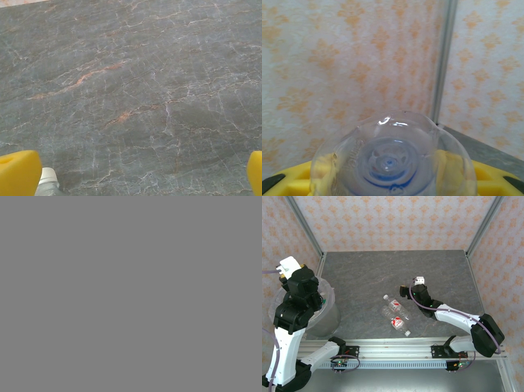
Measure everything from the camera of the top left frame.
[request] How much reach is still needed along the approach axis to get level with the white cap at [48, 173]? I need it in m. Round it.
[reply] 0.09 meters
